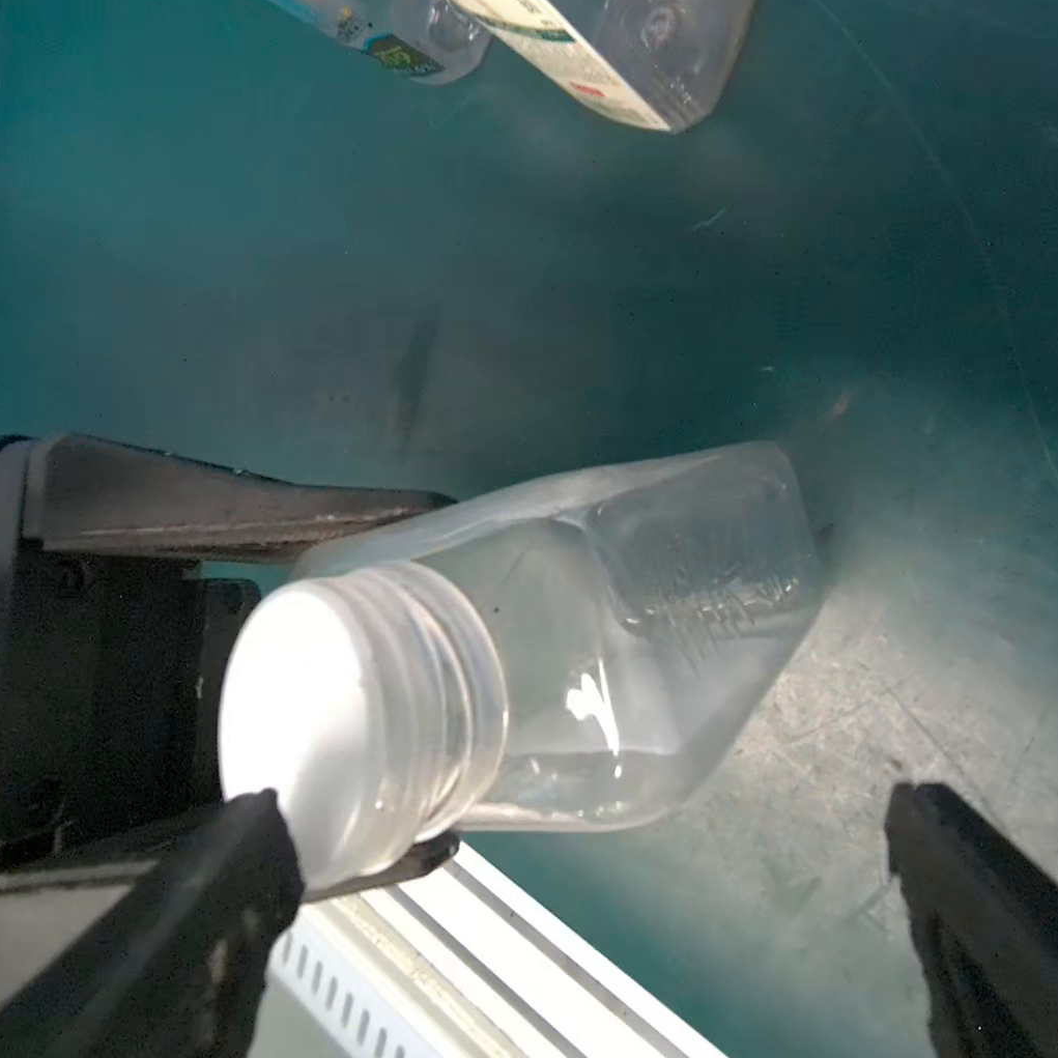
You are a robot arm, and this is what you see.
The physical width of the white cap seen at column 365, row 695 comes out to 4 cm.
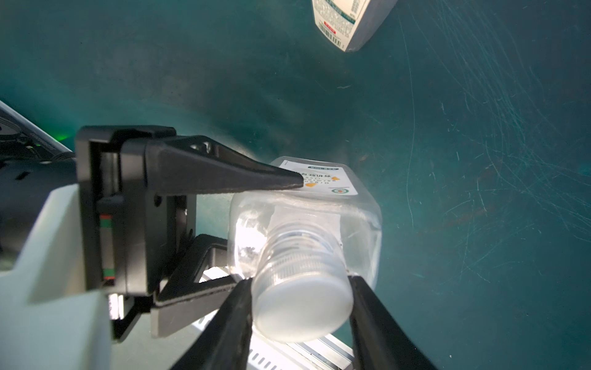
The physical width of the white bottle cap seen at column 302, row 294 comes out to 4 cm.
